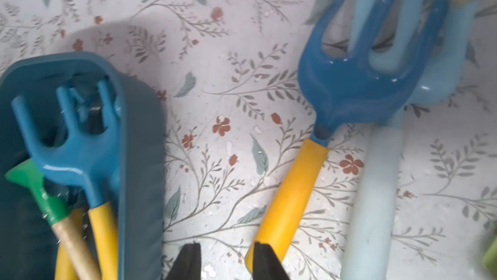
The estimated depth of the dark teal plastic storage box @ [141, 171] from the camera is 18.4 centimetres.
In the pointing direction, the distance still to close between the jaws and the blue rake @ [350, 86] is 9.0 centimetres.
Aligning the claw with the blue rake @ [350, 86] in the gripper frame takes 8.1 centimetres to the right and 3.6 centimetres up.
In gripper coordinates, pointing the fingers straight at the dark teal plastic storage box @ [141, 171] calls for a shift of 6.6 centimetres to the left and 2.6 centimetres down.
